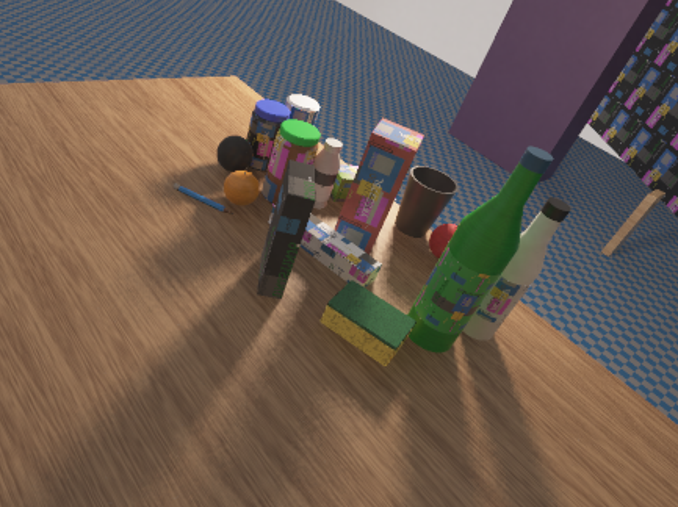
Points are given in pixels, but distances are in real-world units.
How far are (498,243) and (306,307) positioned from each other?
0.269 meters

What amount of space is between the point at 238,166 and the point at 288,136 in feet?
0.444

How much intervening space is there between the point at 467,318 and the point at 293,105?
51.2 cm

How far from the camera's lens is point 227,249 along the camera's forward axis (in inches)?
30.17

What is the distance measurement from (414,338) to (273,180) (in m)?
0.353

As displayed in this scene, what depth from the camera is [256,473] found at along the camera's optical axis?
1.687 feet

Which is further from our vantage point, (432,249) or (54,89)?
(54,89)

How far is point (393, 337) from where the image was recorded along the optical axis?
2.214 ft

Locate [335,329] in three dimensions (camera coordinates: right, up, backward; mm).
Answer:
(-5, -103, -699)

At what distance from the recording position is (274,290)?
70.8 centimetres

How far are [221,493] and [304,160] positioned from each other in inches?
20.75

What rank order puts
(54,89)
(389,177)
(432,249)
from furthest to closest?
(54,89) > (432,249) > (389,177)

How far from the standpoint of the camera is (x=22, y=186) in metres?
0.727

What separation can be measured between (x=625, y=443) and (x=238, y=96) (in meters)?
1.009

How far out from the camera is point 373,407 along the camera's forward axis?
0.628 m

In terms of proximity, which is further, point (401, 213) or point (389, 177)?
point (401, 213)

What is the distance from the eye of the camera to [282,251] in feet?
2.184

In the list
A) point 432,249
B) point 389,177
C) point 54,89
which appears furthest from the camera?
point 54,89

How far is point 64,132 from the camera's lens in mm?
870

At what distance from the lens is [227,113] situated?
1.121 meters

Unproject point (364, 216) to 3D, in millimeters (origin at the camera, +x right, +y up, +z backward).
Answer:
(39, 59, -830)

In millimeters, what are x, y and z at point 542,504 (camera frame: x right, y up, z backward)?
(228, -283, -601)
